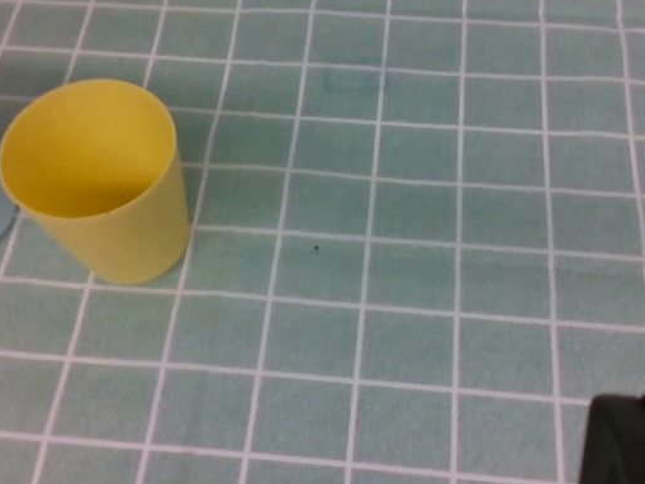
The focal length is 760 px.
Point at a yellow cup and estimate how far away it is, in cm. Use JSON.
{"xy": [89, 159], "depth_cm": 39.3}
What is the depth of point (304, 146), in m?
0.443
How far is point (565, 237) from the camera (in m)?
0.411
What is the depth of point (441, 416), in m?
0.366
